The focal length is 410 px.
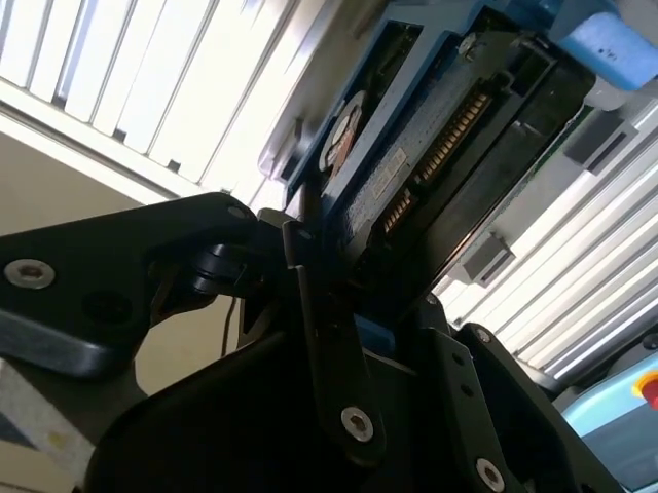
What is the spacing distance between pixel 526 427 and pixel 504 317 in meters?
0.310

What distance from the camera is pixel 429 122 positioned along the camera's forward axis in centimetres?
10.6

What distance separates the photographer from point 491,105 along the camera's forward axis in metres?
0.092

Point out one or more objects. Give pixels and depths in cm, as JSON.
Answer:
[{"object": "disk", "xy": [431, 134], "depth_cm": 10.3}]

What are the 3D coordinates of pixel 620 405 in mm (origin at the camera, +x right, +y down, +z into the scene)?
(277, 148, 383)

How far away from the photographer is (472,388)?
0.085m

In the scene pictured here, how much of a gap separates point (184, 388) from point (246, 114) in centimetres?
24.0

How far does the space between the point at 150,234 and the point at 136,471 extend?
0.150ft

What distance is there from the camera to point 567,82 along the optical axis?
0.085 metres

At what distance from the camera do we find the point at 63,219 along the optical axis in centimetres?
31.1

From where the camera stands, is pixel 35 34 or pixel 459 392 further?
pixel 35 34

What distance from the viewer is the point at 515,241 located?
1.078 feet

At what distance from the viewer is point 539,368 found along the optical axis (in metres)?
0.414

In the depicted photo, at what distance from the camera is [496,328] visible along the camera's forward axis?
383 millimetres

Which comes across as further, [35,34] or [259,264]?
[35,34]

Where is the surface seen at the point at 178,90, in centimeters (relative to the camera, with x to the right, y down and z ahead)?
(-9.9, -10.4, 26.4)

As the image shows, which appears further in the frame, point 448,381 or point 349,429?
point 448,381

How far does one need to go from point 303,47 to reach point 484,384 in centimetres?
22.7
